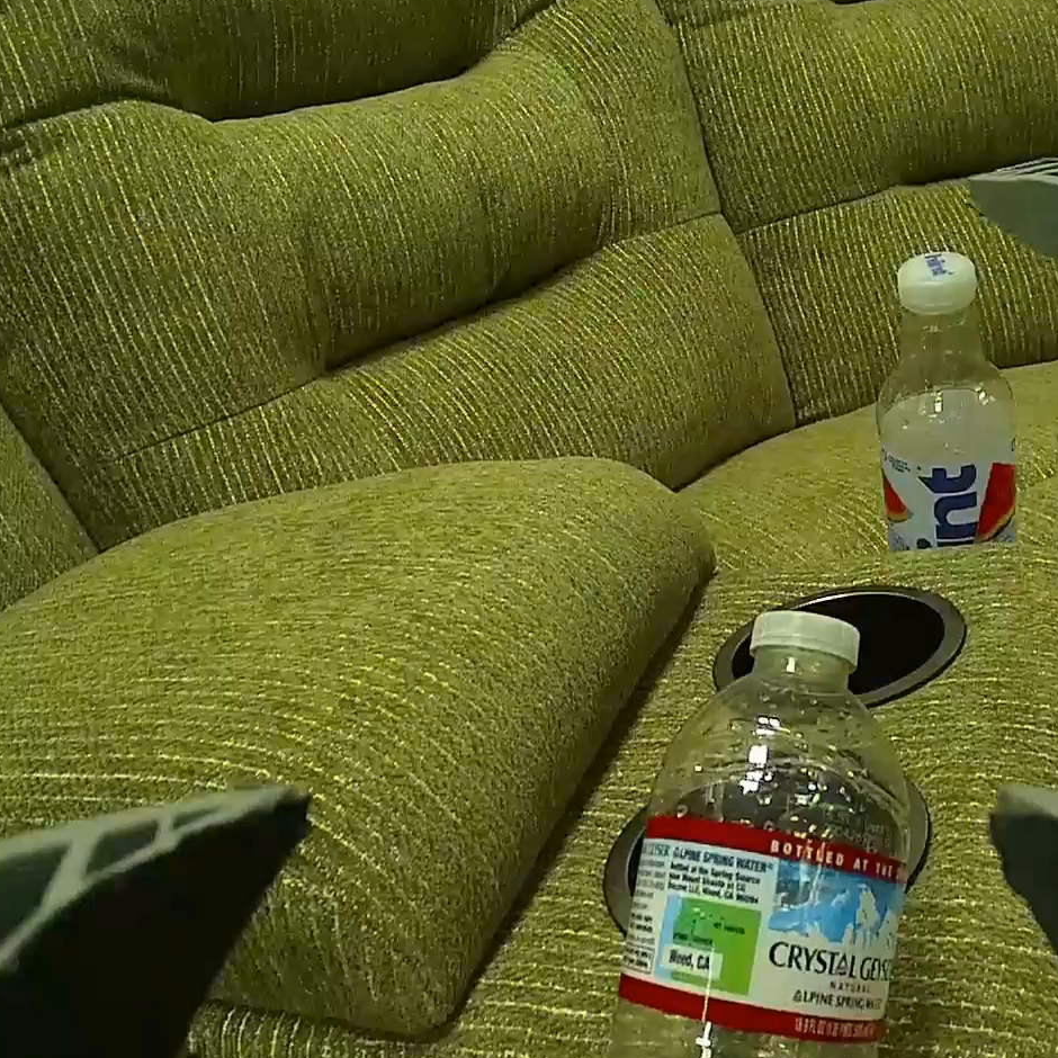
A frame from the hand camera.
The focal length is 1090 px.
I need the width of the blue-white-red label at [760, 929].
About 4.0 centimeters.
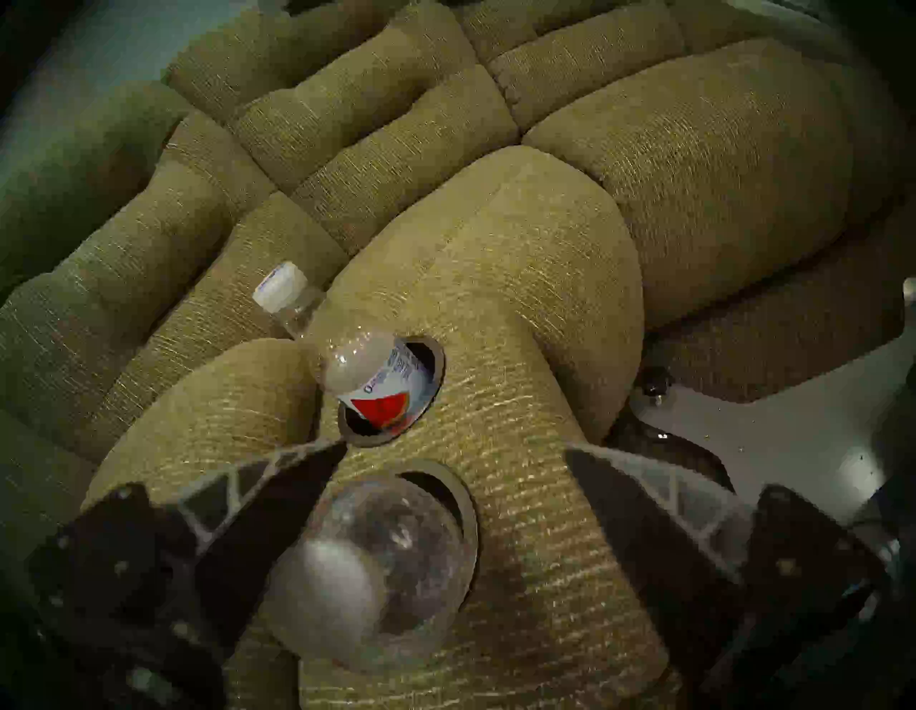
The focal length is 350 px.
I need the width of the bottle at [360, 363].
About 5.7 centimeters.
